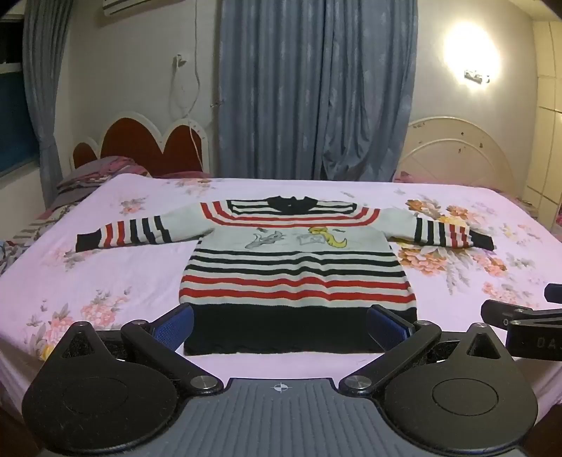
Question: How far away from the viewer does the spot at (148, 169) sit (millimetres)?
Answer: Close to 1937 millimetres.

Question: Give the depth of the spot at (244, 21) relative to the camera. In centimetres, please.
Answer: Looks like 139.5 centimetres.

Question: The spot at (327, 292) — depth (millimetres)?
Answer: Its depth is about 467 millimetres.

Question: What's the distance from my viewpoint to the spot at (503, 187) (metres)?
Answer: Estimated at 2.037 metres.

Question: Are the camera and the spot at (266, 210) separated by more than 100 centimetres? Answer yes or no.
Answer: no

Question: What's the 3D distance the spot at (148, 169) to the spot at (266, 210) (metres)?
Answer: Somewhere around 1.678 metres.

